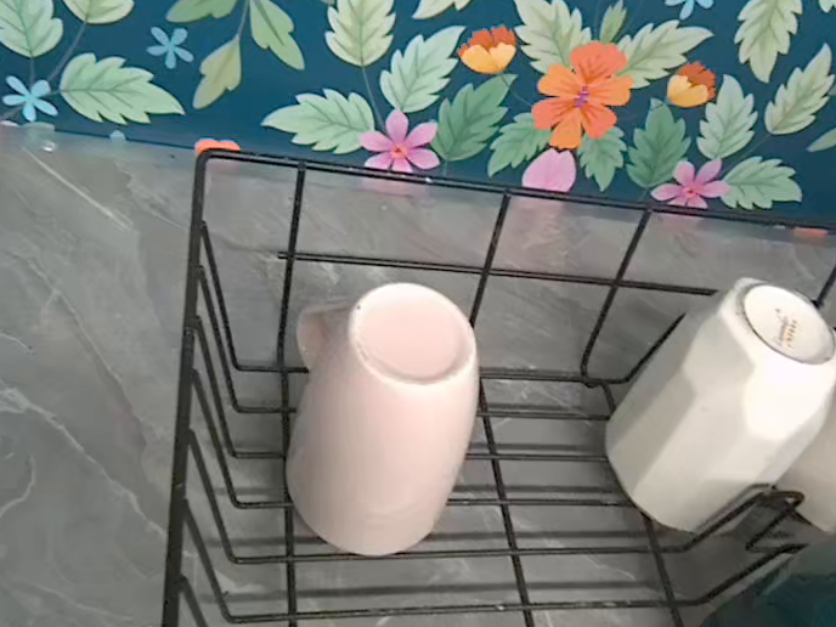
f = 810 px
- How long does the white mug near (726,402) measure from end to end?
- Approx. 127 millimetres.
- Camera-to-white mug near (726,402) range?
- Approx. 372 millimetres.
